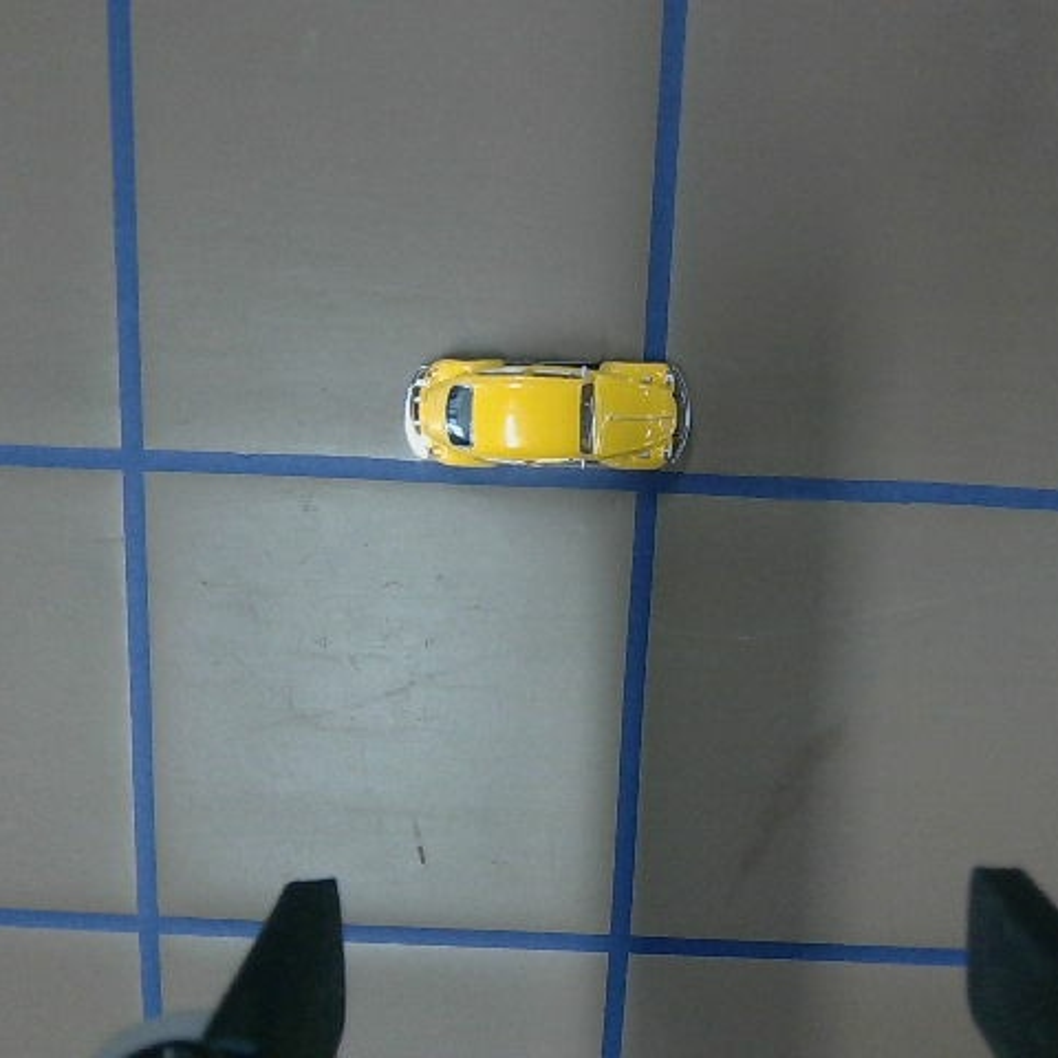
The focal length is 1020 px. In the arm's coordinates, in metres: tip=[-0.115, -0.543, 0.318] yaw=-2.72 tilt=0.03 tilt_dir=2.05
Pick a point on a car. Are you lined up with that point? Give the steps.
Car: pixel (477, 413)
Where the gripper would land: (597, 555)
Gap right in the picture: about -0.050 m
Gap up in the picture: about 0.069 m
Picture right, in the arm's axes = (cos(yaw), sin(yaw)) = (cos(-2.72), sin(-2.72)) = (-0.912, -0.409)
Picture up, in the arm's axes = (-sin(yaw), cos(yaw)) = (0.409, -0.912)
Move = gap right * picture right + gap up * picture up = -0.050 * (-0.912, -0.409) + 0.069 * (0.409, -0.912) = (0.074, -0.042) m
Goal = tip + move = (-0.115, -0.543) + (0.074, -0.042) = (-0.041, -0.585) m
Length of the move = sqrt(0.074^2 + (-0.042)^2) = 0.085 m
Lined up (within 0.02 m)? 0.085 >= 0.02, so no
